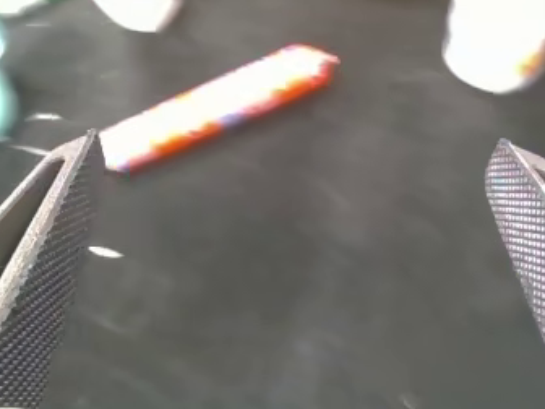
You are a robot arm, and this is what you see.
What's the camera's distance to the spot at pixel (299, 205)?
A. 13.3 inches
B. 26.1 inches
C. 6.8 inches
A
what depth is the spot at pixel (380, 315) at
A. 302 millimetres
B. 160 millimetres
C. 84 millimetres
A
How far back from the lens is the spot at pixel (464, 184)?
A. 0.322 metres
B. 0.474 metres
A
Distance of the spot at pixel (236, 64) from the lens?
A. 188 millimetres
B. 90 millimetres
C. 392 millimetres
C
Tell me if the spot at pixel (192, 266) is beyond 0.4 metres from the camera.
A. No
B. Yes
A
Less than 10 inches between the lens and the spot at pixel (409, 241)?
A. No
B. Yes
A
